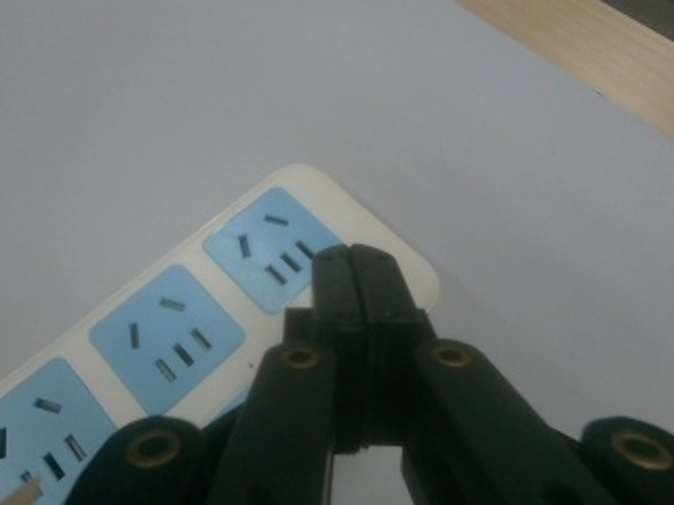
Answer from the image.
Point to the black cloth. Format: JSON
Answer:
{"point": null}
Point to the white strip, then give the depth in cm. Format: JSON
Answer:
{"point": [182, 348], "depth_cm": 13}
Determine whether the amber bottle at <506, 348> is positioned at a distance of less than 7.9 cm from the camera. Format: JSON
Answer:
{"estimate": null}
